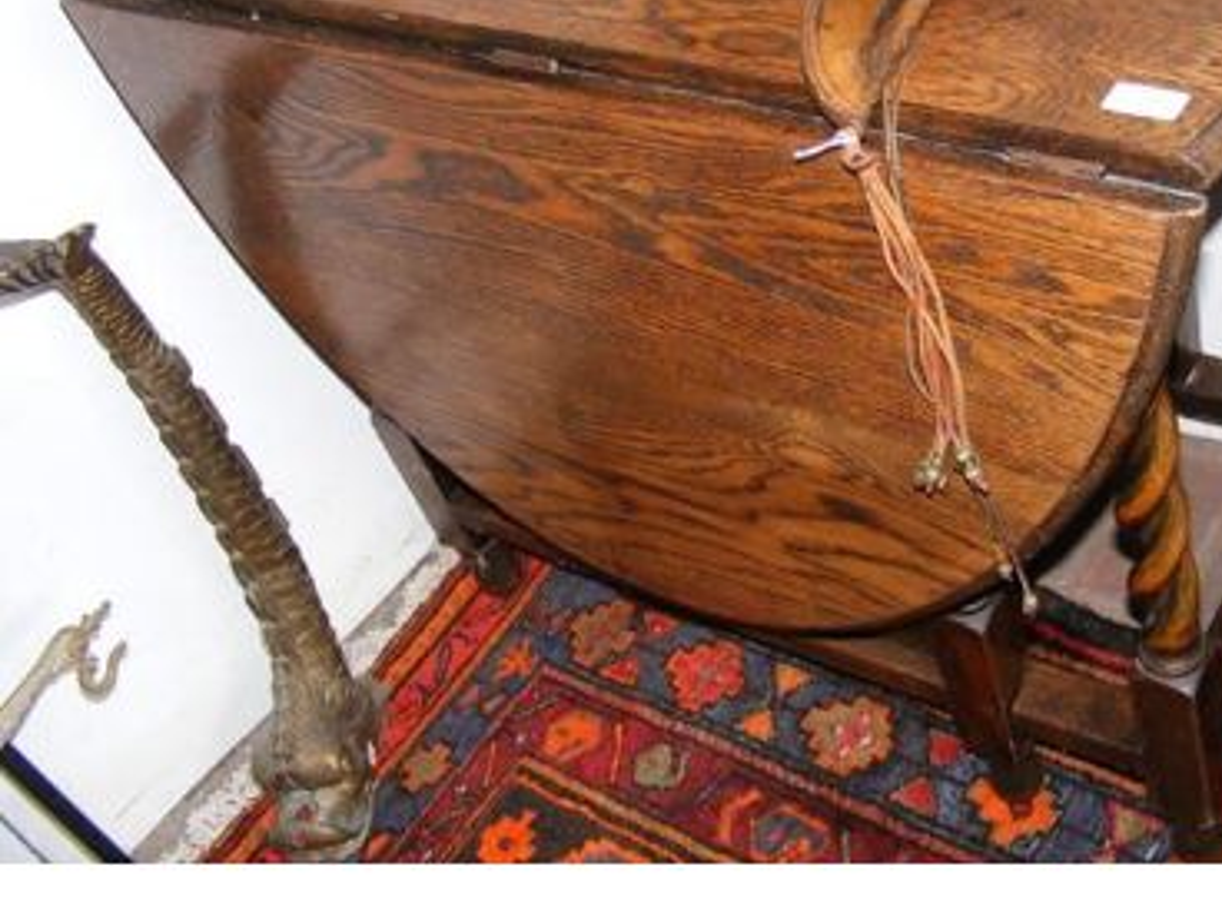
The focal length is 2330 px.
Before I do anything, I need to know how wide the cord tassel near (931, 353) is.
0.03 m
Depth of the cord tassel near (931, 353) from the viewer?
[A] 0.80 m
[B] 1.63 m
[B]
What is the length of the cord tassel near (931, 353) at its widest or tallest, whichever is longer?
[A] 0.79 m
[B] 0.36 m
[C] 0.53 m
[B]
